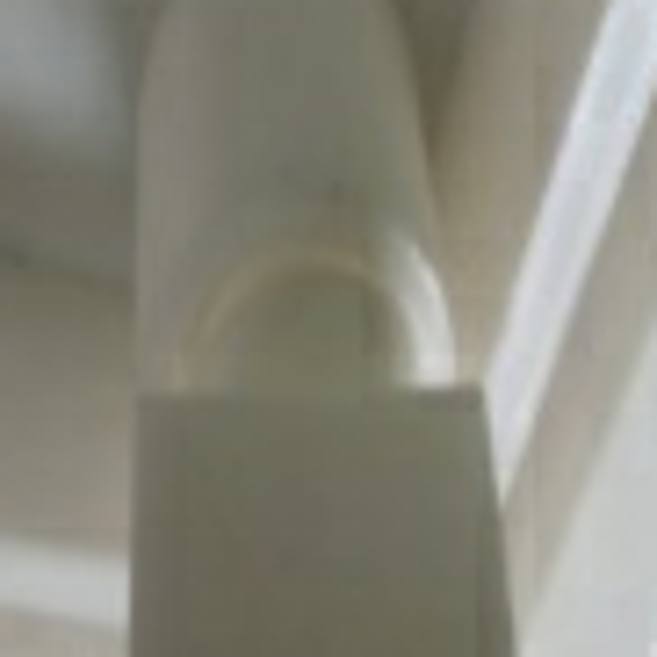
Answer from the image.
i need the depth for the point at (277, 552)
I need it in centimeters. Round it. It's roughly 8 centimeters from the lens.
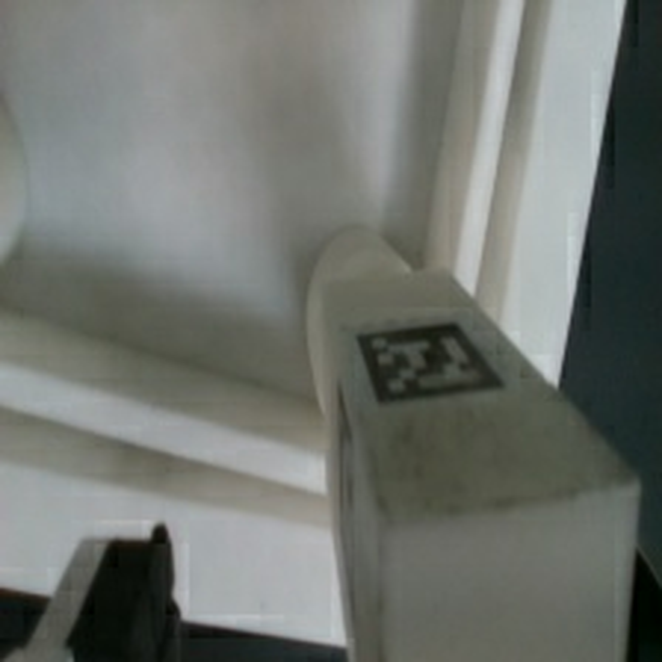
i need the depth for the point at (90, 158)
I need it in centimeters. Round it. It's roughly 13 centimeters from the lens.
